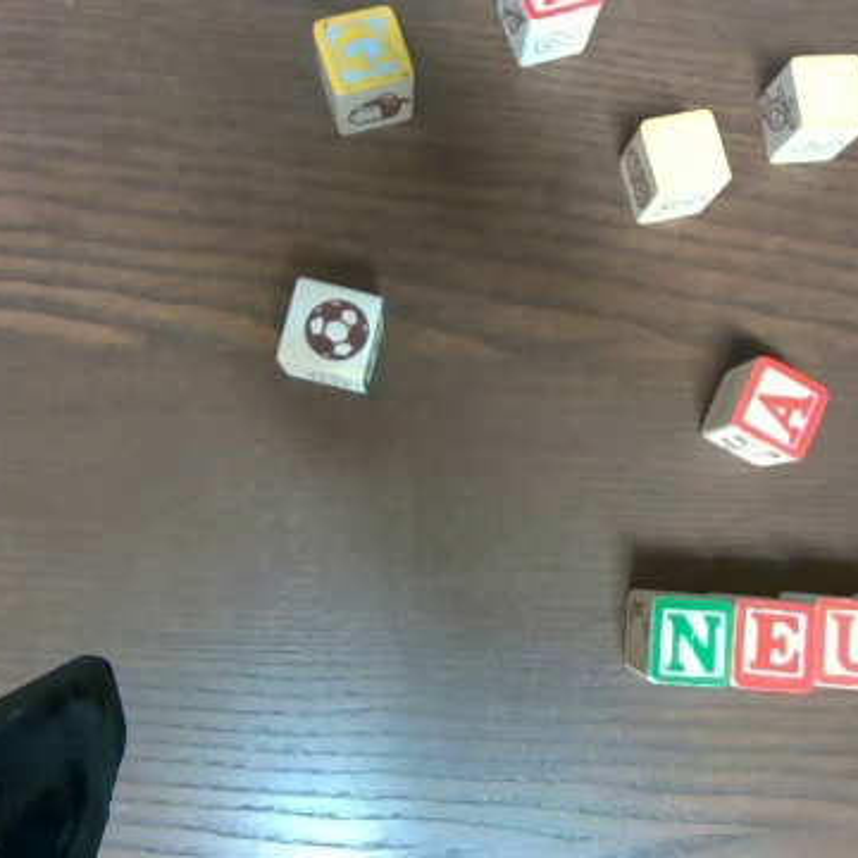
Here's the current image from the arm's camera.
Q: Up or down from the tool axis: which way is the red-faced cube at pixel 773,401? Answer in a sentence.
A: It's down in the gripper's frame.
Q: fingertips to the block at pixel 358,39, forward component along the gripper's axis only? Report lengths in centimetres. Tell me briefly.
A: Roughly 24.1 centimeters.
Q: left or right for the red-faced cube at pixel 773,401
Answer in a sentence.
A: The answer is right.
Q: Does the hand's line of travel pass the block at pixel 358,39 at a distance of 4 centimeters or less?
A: Nope
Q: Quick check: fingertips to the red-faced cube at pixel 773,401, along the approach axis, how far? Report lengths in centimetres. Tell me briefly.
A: Roughly 18.4 centimeters.
